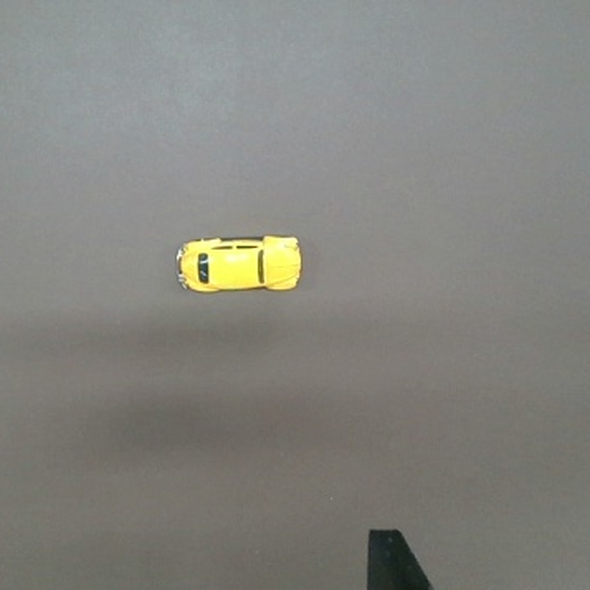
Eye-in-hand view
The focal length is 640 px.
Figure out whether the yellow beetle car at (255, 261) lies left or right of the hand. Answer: right
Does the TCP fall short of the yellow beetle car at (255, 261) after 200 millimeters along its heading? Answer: yep
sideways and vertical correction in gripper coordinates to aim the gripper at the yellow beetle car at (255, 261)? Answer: right 39 millimeters and up 59 millimeters
